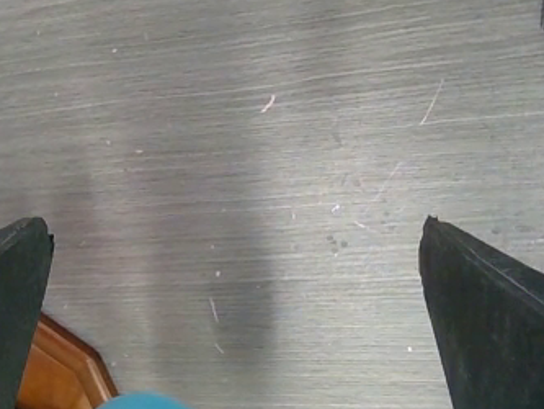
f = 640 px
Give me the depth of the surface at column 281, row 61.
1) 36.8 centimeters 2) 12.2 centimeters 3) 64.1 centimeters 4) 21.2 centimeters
1
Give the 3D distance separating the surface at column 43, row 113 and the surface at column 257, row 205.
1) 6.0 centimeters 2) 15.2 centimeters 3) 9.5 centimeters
2
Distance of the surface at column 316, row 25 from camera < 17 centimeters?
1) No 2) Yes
1
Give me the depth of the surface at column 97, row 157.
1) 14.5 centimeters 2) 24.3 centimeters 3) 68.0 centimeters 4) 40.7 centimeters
4
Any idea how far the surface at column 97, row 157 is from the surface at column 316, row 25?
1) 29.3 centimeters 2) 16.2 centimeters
2
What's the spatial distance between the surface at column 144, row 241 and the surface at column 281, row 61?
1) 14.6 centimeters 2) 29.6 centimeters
1
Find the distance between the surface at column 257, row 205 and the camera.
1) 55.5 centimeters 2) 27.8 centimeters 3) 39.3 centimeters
3
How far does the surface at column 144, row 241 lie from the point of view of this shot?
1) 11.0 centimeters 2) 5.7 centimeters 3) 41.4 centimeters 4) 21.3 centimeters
3
